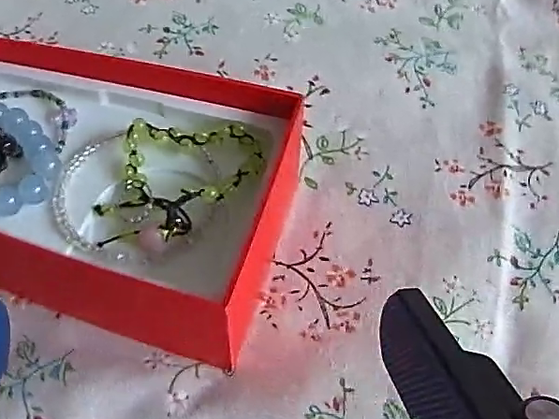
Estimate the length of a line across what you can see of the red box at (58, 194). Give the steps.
Physical size ~ 10.6 cm
Edges: (26, 297), (104, 55)
Size in the image = sqrt((104 - 26)**2 + (297 - 55)**2) = 254 px
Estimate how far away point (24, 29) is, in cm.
33.4
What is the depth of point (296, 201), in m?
0.250
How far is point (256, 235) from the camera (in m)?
0.178
